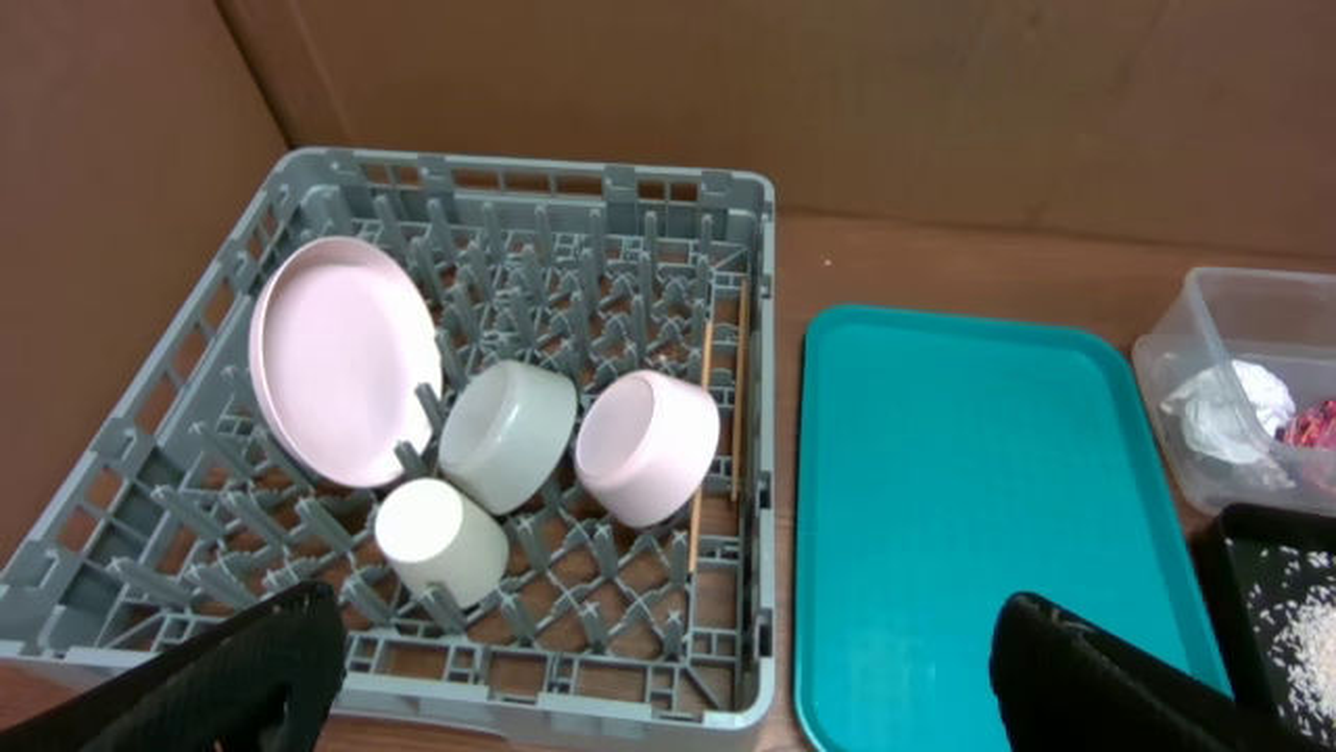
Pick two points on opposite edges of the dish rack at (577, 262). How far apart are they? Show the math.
Actual span ≈ 48.6 cm
Opposite edges: (103, 427), (772, 465)
Span in pixels = √((772 − 103)² + (465 − 427)²) = 670 px
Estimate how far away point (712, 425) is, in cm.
48.4
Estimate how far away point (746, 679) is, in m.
0.43
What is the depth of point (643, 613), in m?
0.49
